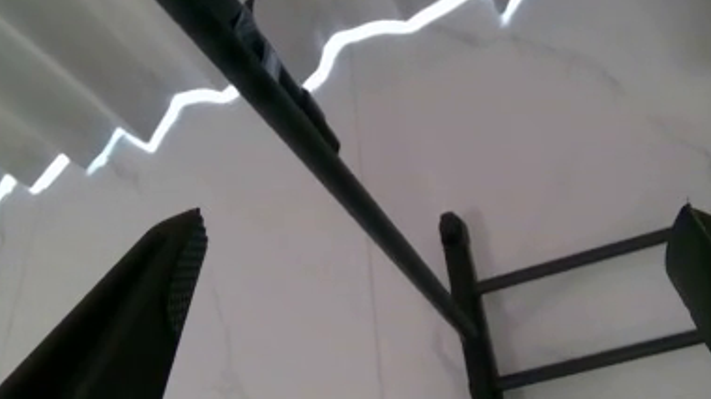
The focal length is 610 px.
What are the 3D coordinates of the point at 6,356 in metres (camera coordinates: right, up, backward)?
(-0.680, -0.309, -1.198)

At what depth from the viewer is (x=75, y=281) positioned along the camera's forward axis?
1.22 meters

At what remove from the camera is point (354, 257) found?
0.99 meters

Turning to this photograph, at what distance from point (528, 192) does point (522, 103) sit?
0.550 ft

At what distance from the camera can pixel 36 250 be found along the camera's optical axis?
4.340 ft

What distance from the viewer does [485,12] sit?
1.12 meters

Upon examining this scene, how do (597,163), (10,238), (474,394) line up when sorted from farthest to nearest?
(10,238) → (597,163) → (474,394)

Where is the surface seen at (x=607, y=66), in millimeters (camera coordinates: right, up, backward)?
(404, 212, -970)

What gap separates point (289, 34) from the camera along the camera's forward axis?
1.17 m

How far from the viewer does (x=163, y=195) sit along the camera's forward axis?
1.24 meters

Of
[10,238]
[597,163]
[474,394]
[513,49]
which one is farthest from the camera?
[10,238]

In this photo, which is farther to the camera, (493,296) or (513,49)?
(513,49)

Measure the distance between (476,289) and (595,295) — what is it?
0.17 m

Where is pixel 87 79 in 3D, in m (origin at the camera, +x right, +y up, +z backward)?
(-0.512, 0.227, -1.209)

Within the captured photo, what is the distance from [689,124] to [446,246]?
1.295 ft

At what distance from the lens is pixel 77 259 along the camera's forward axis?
1.26 m

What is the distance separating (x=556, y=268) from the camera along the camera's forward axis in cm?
83.7

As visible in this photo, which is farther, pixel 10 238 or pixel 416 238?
pixel 10 238

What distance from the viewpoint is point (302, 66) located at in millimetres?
1197

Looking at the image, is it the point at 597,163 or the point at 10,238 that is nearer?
the point at 597,163

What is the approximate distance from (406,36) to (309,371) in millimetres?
651

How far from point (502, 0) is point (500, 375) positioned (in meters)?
0.66

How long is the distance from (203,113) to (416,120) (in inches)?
18.98
